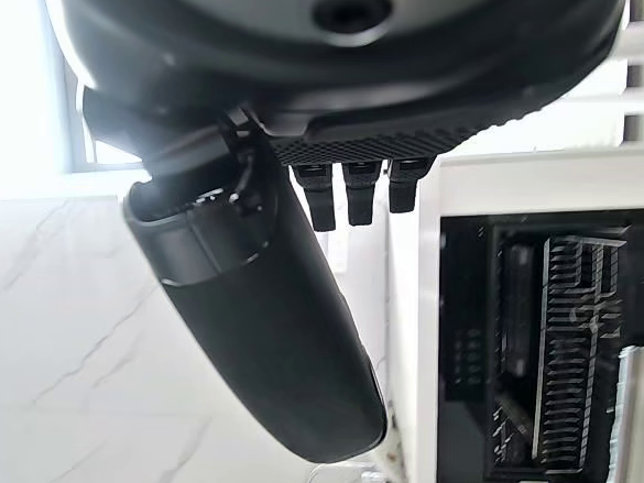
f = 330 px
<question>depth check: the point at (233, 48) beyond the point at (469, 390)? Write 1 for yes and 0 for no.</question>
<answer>0</answer>
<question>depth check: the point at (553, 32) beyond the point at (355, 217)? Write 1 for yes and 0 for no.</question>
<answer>0</answer>
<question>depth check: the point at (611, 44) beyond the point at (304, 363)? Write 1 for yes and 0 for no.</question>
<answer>0</answer>
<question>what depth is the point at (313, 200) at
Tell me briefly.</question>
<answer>Around 0.142 meters.</answer>
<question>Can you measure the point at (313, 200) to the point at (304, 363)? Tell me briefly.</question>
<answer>Best guess: 0.082 meters.</answer>
